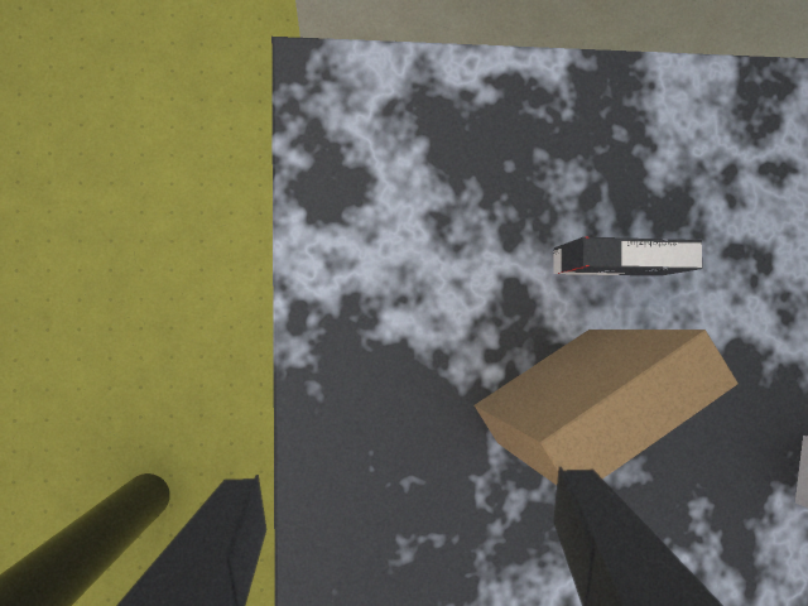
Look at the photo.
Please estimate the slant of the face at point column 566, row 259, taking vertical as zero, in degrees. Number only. 0
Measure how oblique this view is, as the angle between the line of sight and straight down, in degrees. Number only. 7
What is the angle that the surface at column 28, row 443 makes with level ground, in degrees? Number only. 0
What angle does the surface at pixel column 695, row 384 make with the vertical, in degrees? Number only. 90
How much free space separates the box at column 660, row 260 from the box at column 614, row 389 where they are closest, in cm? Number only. 3.5
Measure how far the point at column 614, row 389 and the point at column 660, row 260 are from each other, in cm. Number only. 11.3
